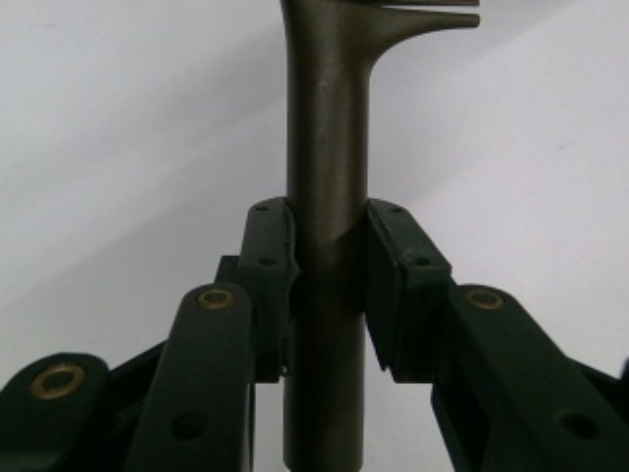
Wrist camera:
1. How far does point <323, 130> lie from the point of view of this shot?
Around 0.084 metres
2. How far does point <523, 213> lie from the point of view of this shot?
Around 0.187 metres
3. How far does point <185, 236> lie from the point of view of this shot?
Around 0.165 metres
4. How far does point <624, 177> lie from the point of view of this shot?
Around 0.196 metres
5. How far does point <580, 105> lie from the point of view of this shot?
Around 0.198 metres
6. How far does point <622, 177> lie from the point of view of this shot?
Around 0.196 metres
